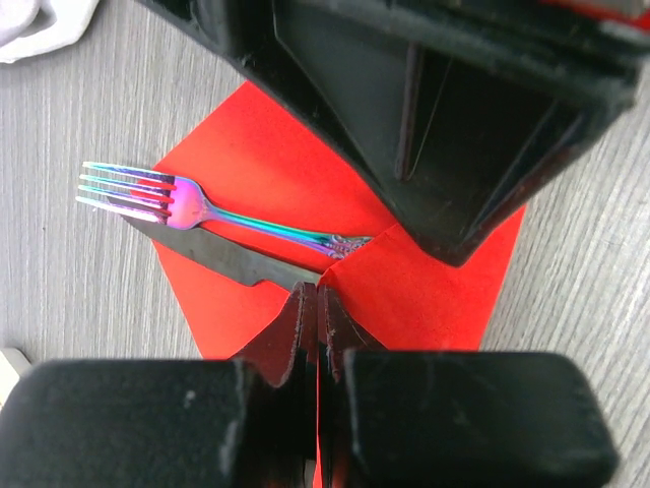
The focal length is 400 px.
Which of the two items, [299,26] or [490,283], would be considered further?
[490,283]

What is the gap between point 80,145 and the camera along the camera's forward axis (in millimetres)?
249

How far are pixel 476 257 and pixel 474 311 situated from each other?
20 millimetres

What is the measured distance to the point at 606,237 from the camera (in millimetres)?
125

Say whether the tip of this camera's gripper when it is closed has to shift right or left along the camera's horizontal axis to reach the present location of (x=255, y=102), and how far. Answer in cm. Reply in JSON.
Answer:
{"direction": "left", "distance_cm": 2.9}

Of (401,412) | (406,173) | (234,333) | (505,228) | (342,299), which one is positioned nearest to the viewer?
(401,412)

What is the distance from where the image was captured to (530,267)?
0.450 feet

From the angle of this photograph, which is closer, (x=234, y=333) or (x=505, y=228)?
(x=505, y=228)

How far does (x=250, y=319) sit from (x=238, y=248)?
0.037 meters

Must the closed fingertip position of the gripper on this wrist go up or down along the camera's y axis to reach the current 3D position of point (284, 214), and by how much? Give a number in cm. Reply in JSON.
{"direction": "up", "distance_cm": 3.3}

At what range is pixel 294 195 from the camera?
0.178 metres

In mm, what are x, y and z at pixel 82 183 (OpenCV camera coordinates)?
(-152, -39, 247)

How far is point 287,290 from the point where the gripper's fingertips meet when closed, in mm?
35

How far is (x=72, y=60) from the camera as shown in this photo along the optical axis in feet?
0.791

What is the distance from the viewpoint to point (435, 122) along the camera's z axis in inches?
2.82

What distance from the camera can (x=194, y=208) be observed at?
20.3cm

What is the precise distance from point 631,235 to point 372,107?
100 millimetres

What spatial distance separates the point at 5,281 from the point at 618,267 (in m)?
0.407

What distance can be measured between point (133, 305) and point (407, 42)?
238 millimetres

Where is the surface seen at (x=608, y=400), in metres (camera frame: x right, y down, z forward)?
(0.094, 0.051, 0.131)

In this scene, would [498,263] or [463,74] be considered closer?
[463,74]

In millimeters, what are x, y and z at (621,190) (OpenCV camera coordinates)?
(91, -17, 122)

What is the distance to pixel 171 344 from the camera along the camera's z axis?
0.769 feet

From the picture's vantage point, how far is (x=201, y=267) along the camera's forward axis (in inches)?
8.30

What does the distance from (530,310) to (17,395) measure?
14.5 centimetres

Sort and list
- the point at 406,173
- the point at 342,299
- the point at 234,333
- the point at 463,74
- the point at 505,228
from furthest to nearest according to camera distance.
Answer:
the point at 234,333
the point at 342,299
the point at 505,228
the point at 406,173
the point at 463,74

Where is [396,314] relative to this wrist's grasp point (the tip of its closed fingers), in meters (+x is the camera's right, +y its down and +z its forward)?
(0.030, 0.008, 0.003)
